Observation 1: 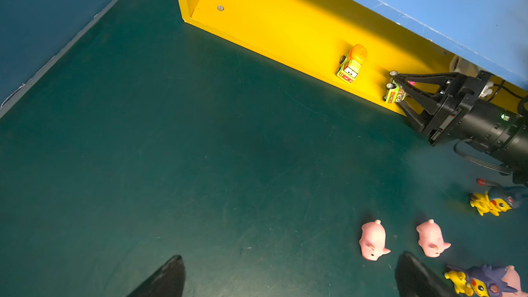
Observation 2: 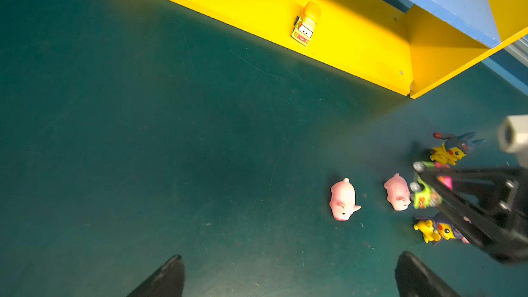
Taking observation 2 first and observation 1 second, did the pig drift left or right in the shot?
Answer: right
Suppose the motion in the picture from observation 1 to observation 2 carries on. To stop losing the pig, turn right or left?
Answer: left
